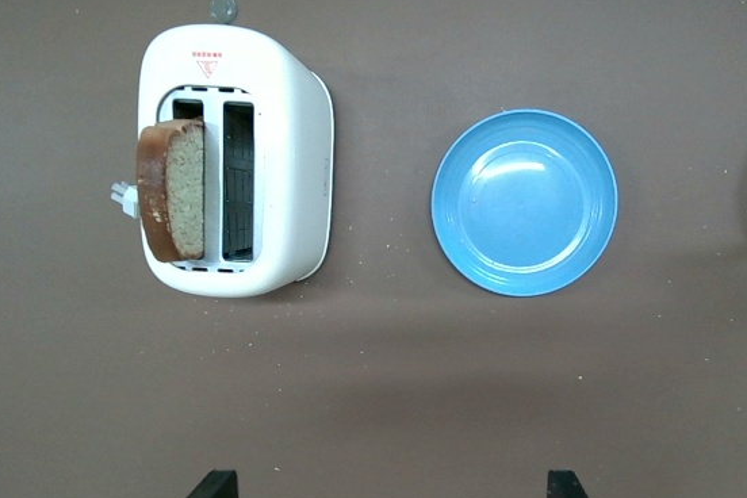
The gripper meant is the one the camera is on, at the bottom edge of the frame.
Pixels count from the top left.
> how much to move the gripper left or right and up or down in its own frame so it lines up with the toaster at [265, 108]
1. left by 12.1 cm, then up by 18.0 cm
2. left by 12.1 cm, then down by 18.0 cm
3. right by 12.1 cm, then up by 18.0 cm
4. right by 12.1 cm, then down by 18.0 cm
1
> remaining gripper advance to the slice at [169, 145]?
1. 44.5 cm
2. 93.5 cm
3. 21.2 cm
3
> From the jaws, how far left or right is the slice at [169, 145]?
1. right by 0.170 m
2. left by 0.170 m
2
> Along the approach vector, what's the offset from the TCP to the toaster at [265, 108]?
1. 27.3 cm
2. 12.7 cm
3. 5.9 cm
1
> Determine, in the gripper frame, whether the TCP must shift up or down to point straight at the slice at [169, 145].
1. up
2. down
1
